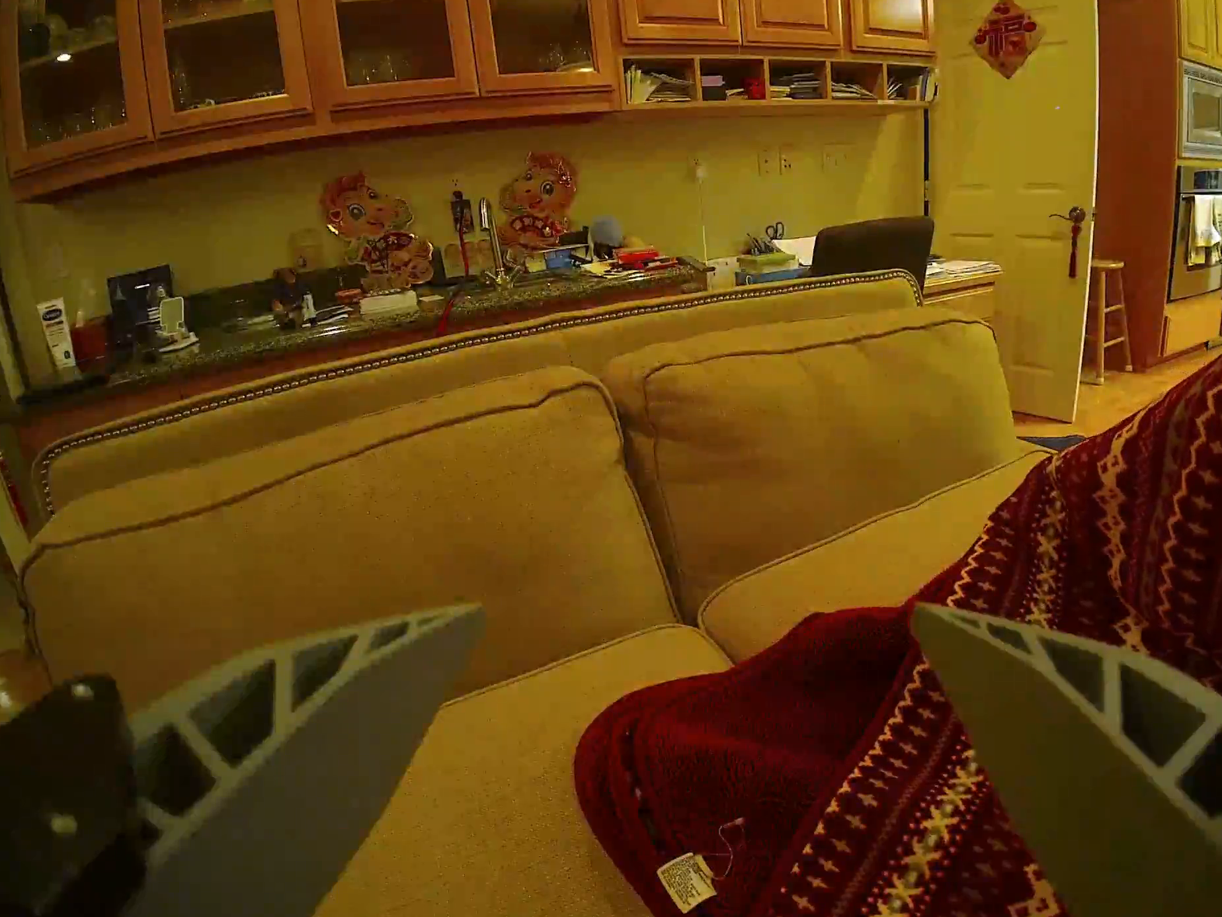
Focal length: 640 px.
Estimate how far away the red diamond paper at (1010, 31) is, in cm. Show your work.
True span ≈ 25.8 cm
Opposite edges: (986, 62), (1027, 11)
Apparent span = √((1027 − 986)² + (62 − 11)²) = 65 px
Depth = focal length × true span ÷ apparent span = 640 × 25.8 ÷ 65 = 254.0 cm
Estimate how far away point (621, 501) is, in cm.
73.3
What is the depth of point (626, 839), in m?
0.388
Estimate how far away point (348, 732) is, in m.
0.082
